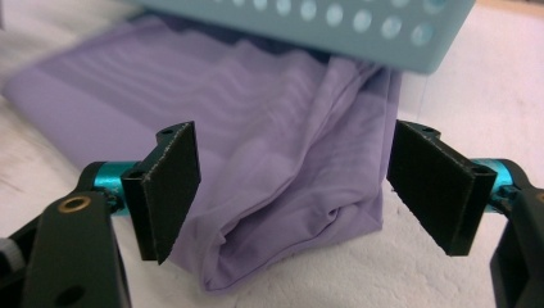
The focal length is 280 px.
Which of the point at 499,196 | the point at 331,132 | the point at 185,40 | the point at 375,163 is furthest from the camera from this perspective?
the point at 185,40

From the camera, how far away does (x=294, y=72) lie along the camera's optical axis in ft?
0.570

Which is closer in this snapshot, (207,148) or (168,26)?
(207,148)

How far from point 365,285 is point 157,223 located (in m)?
0.093

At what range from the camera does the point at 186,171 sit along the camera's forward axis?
0.321 ft

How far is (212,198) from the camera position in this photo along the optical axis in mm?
119

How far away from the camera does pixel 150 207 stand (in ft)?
0.241

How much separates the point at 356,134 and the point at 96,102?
0.523ft

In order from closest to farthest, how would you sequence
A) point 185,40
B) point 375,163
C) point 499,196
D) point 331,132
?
point 499,196, point 375,163, point 331,132, point 185,40

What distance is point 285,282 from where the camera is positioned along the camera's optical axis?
121mm

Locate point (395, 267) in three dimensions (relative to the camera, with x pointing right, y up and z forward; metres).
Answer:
(0.057, -0.051, 0.126)

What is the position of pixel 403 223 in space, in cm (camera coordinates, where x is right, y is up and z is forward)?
(6.6, -3.4, 13.8)

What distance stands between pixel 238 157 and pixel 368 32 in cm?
10.2

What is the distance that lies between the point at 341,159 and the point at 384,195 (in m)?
0.042

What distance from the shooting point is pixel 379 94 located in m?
0.161

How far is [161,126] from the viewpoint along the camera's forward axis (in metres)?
0.163

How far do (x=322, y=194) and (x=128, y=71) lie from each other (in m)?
0.163

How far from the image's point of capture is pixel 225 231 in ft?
0.342

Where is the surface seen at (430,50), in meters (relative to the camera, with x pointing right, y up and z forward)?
(0.084, 0.055, 0.145)

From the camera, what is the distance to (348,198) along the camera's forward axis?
0.112 m

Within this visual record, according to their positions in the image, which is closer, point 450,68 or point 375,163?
point 375,163

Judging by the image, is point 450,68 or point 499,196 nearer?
point 499,196

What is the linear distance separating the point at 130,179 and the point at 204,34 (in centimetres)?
17.5
